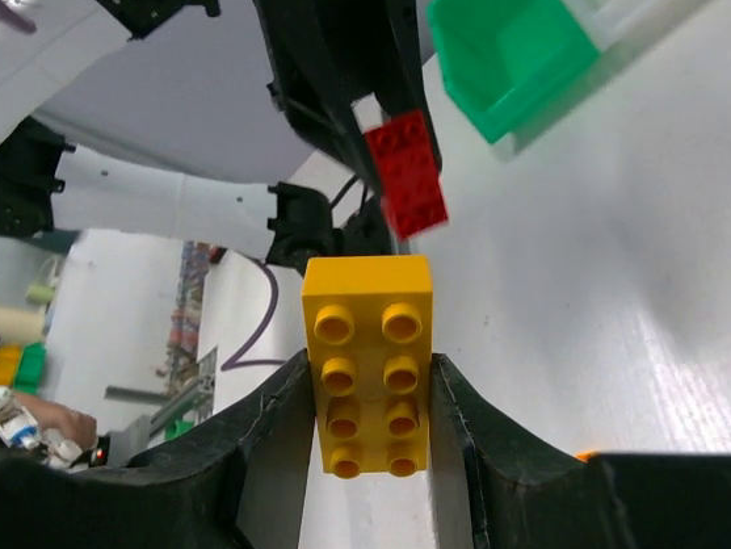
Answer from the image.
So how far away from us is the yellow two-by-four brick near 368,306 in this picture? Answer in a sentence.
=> The z-distance from the camera to the yellow two-by-four brick near 368,306 is 12.1 cm.
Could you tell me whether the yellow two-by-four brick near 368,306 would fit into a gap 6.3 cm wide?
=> Yes.
